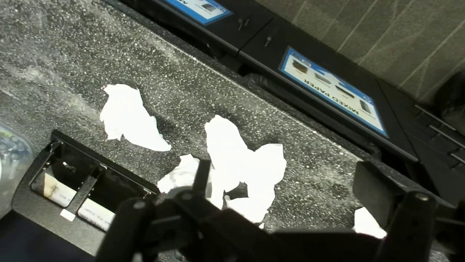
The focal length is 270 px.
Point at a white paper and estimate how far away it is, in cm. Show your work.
Pixel: (128, 121)
Edges: (107, 85), (141, 146)
Apparent size = √((141 − 107)² + (146 − 85)²) = 70 px
Actual size ≈ 12.7 cm
Distance = focal length × actual size / apparent size = 270 × 12.7 / 70 = 49.0 cm
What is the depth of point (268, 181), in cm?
44.9
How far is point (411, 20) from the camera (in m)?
1.022
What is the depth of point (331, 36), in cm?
112.0
